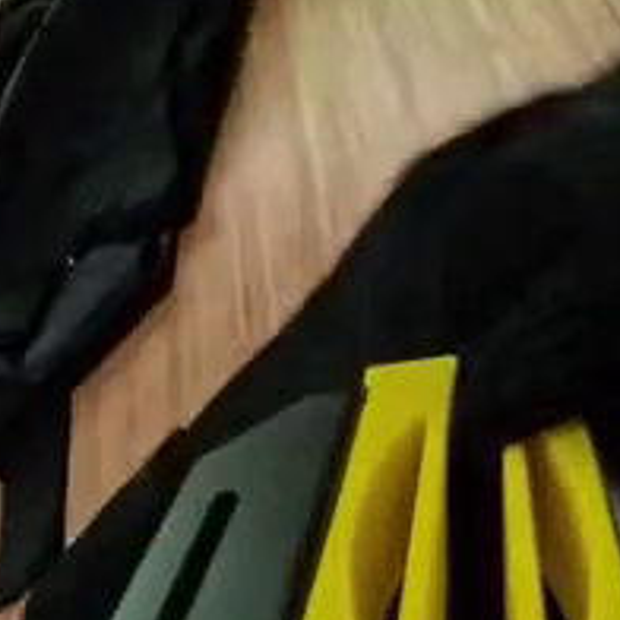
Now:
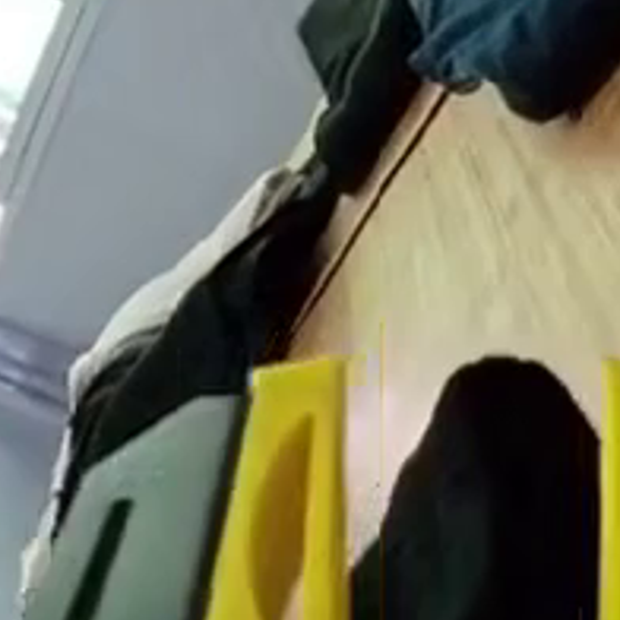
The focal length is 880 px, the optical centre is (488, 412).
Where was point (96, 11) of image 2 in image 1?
out of view
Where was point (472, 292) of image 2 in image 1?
out of view
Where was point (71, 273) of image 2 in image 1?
out of view
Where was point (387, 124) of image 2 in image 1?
out of view
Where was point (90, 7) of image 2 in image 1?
out of view
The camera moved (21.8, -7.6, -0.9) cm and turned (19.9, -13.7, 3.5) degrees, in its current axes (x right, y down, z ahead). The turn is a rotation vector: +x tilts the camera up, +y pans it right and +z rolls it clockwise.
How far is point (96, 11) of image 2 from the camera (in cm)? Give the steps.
In image 1: out of view, so can't triangulate
Depth by eye ≈ 215.6 cm
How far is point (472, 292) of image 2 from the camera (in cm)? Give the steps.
In image 1: out of view, so can't triangulate
Depth by eye ≈ 60.1 cm
